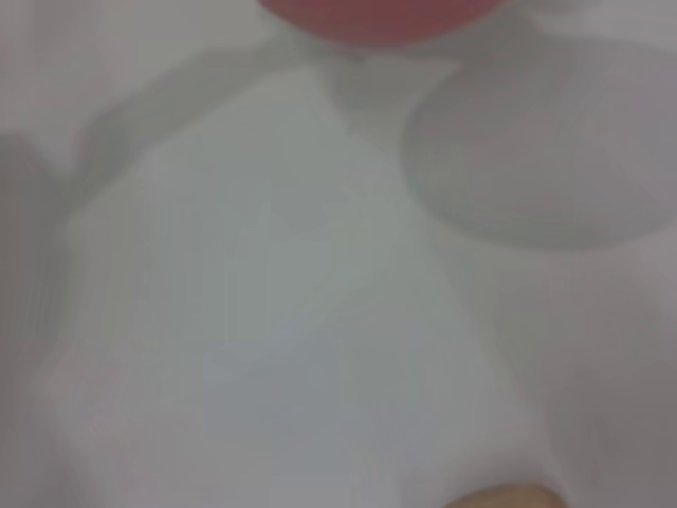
Seen from the camera, the point at (312, 318) lies at a depth of 27.1 centimeters.
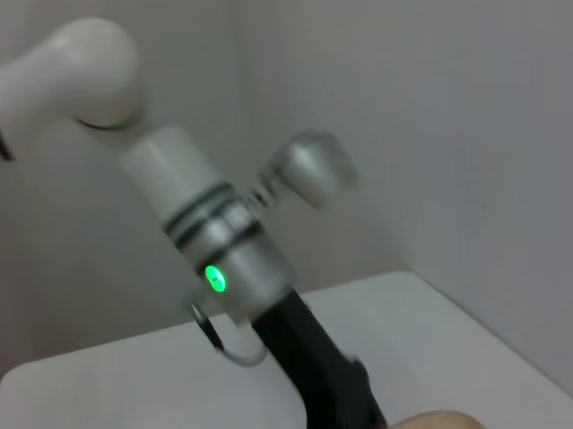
Seen from the camera, the point at (243, 336) lies at a depth of 72.4 centimeters.
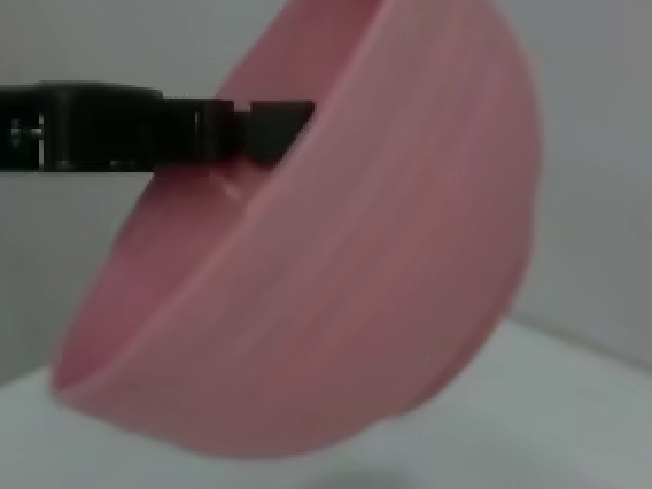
Seen from the camera, the point at (51, 272) lies at a depth of 121.6 centimeters.
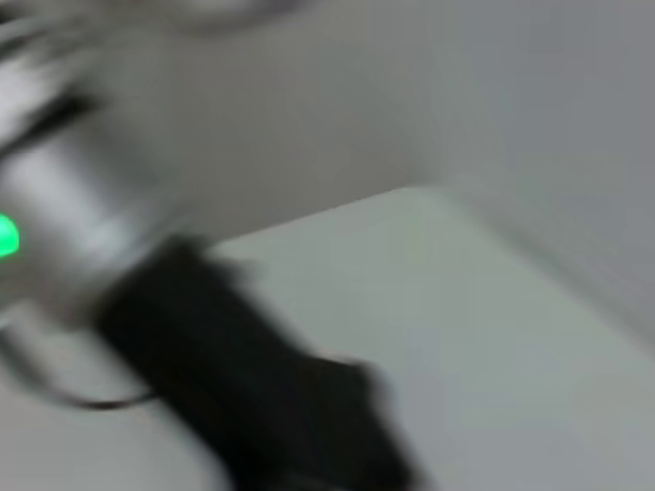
Seen from the camera, the point at (552, 450) lies at a depth of 53.7 centimeters.
